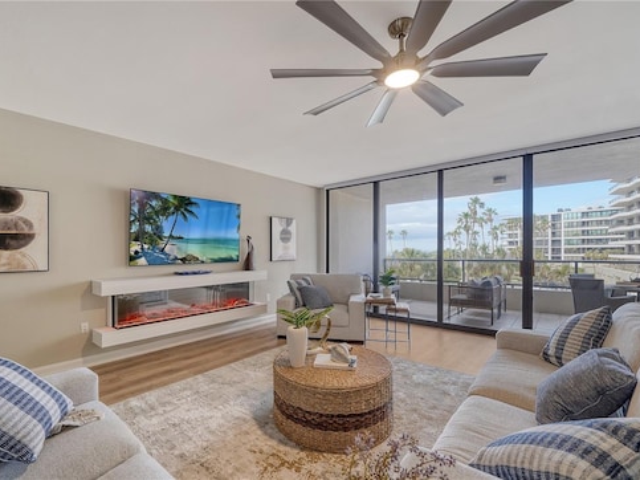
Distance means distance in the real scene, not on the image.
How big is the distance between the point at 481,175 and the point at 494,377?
3574 millimetres

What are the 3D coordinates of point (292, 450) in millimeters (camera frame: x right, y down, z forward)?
(-186, 1301, 1901)

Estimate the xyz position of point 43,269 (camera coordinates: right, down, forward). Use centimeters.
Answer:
(-263, 28, 270)

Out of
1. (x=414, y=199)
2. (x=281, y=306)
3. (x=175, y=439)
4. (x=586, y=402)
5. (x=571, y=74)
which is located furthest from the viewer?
(x=414, y=199)

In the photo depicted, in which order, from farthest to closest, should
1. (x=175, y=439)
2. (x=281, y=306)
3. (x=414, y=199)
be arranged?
(x=414, y=199), (x=281, y=306), (x=175, y=439)

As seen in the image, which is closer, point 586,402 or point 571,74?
point 586,402

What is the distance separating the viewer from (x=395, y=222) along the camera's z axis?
5.52 metres

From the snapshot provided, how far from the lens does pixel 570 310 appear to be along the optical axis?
420 centimetres

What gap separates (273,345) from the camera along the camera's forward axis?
3862mm

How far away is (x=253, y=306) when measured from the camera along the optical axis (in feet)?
14.4

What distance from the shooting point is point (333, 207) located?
20.6 feet

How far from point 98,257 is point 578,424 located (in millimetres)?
3841

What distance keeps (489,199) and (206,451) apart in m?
4.55

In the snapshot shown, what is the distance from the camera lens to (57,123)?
2.82 meters

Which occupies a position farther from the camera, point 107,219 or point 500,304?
point 500,304

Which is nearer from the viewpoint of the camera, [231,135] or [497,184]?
[231,135]

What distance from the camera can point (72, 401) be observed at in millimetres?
1463

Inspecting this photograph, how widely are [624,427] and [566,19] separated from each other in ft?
6.58

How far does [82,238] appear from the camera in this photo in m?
3.01

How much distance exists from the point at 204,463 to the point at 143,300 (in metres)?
2.16

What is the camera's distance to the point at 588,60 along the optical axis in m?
2.24

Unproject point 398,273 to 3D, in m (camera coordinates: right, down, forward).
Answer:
(1.34, 0.60, 5.61)

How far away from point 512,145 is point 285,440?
4113mm
